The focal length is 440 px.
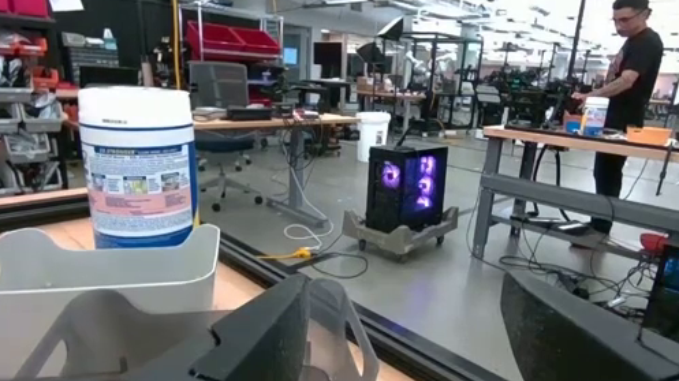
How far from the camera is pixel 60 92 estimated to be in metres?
2.593

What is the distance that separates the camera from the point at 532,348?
0.288 feet

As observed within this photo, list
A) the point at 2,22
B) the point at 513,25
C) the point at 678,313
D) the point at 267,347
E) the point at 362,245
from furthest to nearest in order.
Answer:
1. the point at 513,25
2. the point at 362,245
3. the point at 2,22
4. the point at 678,313
5. the point at 267,347

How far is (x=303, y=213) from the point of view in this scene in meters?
3.309

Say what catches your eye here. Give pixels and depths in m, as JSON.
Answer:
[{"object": "person", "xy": [626, 62], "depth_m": 2.616}]

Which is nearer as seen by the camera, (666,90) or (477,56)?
(666,90)

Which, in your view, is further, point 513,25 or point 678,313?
point 513,25

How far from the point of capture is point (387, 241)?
2.776 metres

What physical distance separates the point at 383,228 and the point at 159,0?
3.466 meters

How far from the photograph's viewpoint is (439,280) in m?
2.466

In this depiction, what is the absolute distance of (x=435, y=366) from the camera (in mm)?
364

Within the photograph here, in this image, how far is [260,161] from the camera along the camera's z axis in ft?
15.804

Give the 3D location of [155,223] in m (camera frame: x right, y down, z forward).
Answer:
(-0.197, 0.036, 0.482)

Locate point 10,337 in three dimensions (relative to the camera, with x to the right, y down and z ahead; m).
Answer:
(-0.246, 0.111, 0.335)

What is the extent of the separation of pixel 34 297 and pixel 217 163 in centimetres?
407.4

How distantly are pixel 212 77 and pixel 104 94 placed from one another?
9.726 ft

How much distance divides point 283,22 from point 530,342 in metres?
5.440

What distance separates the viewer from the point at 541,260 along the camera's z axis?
9.026ft
